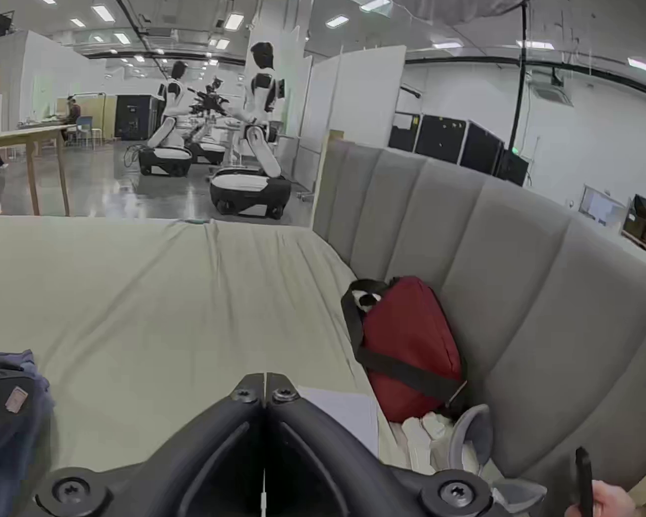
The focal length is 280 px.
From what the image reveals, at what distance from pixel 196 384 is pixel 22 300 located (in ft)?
1.404

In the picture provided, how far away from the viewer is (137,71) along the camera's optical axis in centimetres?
525.3

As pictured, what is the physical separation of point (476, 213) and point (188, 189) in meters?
3.113

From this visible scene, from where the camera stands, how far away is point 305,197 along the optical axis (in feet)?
10.869

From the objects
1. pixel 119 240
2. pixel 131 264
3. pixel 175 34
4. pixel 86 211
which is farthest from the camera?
pixel 175 34

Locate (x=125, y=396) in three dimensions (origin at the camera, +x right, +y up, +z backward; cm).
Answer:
(-26.1, -19.5, -28.9)

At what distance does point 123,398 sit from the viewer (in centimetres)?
28.5

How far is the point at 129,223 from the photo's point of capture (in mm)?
777

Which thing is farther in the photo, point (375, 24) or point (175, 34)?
point (375, 24)

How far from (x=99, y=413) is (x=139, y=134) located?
26.533 ft

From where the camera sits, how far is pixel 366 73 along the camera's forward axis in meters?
2.405

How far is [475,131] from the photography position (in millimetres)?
3211

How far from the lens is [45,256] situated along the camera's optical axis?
482mm

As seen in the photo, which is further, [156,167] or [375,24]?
[375,24]

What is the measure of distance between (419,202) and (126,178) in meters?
3.689

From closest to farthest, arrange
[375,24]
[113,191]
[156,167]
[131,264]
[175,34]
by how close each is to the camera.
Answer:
1. [131,264]
2. [113,191]
3. [156,167]
4. [175,34]
5. [375,24]

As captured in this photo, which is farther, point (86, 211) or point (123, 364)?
point (86, 211)

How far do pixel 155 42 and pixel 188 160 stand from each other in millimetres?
5725

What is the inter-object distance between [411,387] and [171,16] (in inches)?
351.06

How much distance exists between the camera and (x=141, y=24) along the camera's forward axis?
4.693m

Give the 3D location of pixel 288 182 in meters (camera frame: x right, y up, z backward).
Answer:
(-0.297, 0.682, -2.453)

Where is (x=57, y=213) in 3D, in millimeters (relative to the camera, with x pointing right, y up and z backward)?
(-2282, 408, -1672)

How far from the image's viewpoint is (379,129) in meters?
2.376
